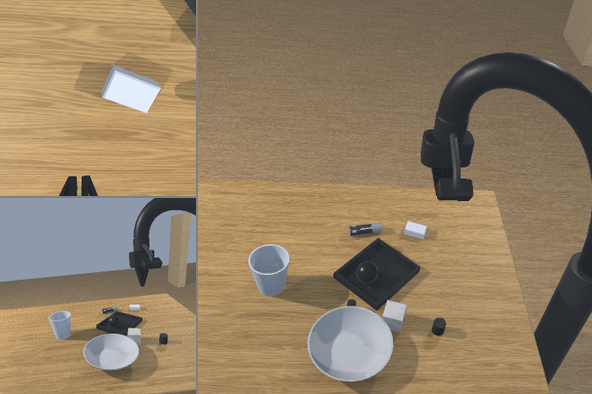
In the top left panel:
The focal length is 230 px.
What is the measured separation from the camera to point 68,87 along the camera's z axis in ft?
0.707

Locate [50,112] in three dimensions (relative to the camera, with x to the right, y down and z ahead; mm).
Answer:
(-46, 15, 227)

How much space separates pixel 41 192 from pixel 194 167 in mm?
182

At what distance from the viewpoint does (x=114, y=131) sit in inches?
9.42

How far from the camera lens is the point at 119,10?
7.36 inches

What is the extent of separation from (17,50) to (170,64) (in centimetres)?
13.5

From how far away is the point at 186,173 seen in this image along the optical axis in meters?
0.268

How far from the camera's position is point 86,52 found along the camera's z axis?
201 mm

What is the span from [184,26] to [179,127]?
0.333ft

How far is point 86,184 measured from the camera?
133 mm

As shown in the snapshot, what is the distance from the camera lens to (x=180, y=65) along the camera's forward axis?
0.685ft

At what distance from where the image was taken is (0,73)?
0.208 m

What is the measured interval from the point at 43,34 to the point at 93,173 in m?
0.162

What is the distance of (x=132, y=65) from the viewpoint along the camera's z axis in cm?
20.8

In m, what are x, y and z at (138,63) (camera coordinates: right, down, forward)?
(0.036, -0.031, 0.207)

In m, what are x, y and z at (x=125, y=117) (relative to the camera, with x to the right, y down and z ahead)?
(0.028, 0.019, 0.232)
